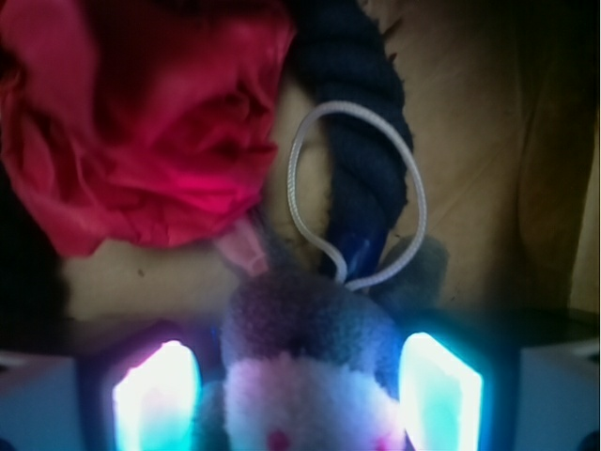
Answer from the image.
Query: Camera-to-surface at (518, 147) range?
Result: about 8.6 cm
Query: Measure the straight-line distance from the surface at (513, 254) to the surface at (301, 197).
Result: about 6.7 cm
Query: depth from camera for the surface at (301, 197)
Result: about 7.7 cm
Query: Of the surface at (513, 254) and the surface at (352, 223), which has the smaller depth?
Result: the surface at (352, 223)
